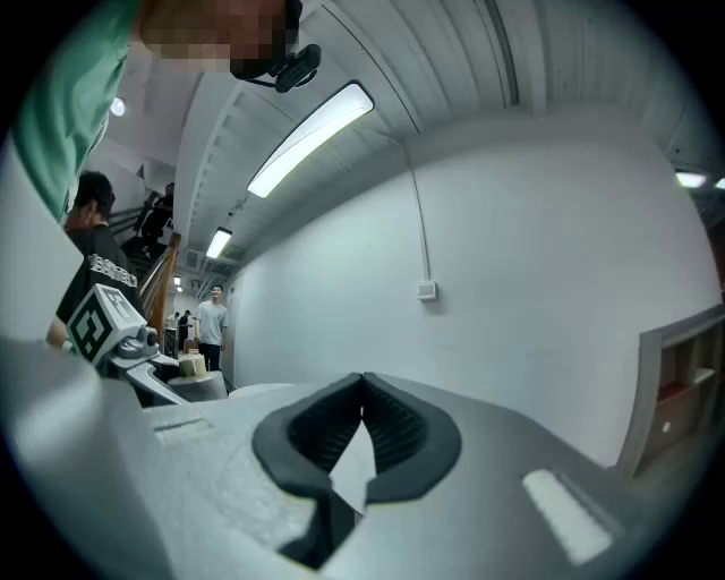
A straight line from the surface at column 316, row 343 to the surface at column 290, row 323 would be 42 centimeters long.
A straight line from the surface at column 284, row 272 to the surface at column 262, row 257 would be 91 centimeters long.
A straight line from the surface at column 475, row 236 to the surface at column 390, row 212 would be 56 centimeters long.
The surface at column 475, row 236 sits 73 centimeters from the camera.
